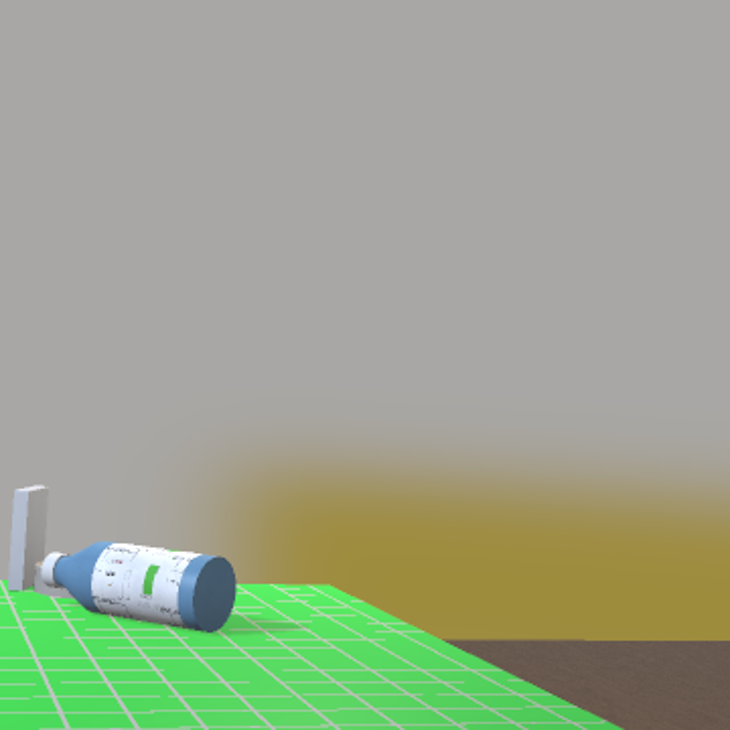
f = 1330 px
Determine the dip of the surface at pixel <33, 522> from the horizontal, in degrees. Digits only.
90

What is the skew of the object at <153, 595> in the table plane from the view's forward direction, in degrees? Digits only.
61

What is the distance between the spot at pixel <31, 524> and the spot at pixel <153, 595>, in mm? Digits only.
225

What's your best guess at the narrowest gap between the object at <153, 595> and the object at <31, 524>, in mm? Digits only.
68

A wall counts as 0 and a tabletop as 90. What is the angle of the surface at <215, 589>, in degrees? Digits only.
0

